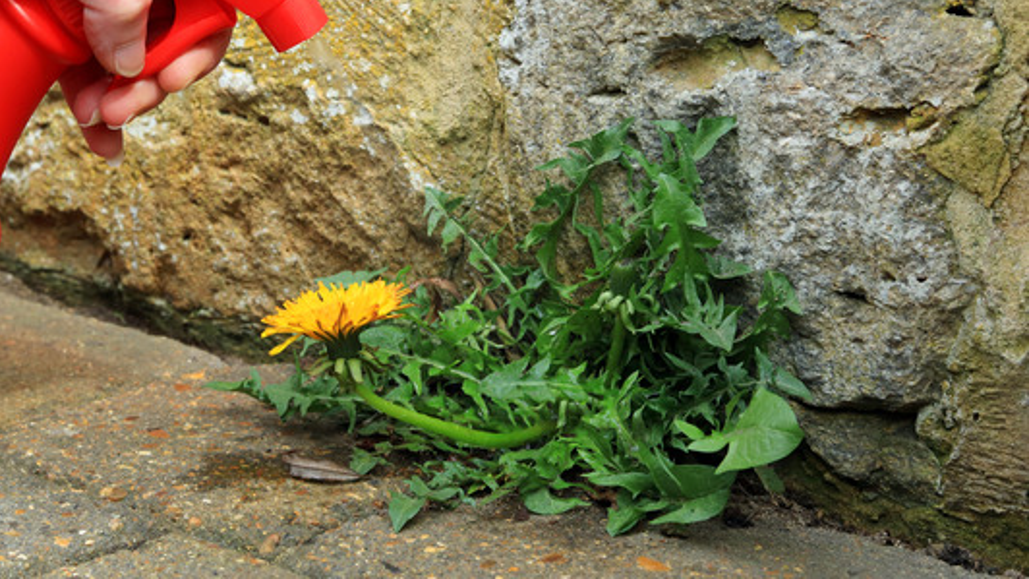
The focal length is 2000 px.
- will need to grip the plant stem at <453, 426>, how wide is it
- around 0.7 cm
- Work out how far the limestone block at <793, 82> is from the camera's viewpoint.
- around 82.3 cm
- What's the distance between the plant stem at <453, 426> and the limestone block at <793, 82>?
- around 19.9 cm
